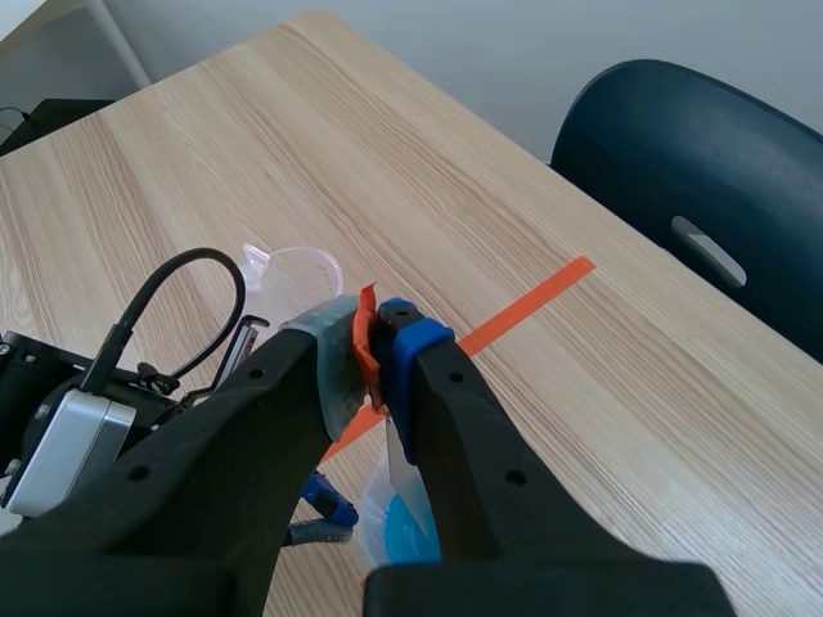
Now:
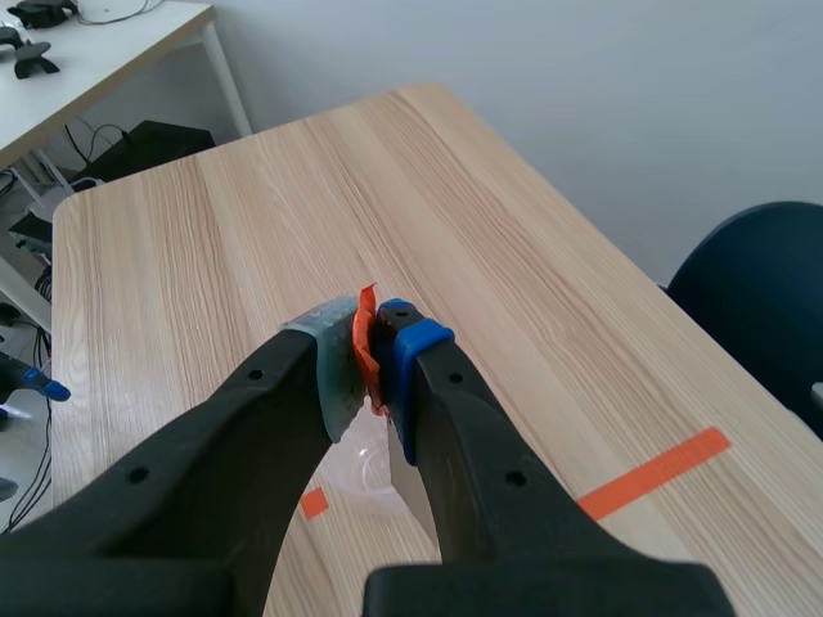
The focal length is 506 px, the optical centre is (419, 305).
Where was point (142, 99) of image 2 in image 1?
[34, 76]
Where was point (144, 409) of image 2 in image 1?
[92, 334]
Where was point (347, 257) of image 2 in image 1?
[257, 177]
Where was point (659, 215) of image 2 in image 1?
[557, 114]
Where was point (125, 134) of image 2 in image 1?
[26, 115]
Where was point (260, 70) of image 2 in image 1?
[152, 28]
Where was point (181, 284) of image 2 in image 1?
[107, 226]
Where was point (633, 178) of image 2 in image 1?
[528, 81]
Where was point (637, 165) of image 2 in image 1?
[528, 68]
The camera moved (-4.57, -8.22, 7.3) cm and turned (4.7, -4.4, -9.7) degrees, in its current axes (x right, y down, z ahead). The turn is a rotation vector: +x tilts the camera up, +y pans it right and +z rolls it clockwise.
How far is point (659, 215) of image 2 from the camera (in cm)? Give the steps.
Match in image 1: (557, 114)
Lens distortion: small
Corrected for the turn = (557, 114) rotated by (-4.7, 4.4, 9.7) degrees = (623, 185)
Parallax in x = 623 − 659 = -36 px
Pixels from centre = 623 − 419 = 204 px
Depth = (focal length × move right − pixels from centre × move ahead) / parallax = (506 × (-4.57) − 204 × 7.3) / (-36) = (-2312.42 − 1489.2) / (-36) = -3801.62 / (-36) = 105.6 cm
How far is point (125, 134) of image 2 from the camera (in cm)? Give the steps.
Match in image 1: (26, 115)
Lens distortion: too large to triangulate
Estimated depth ≈ 126.7 cm
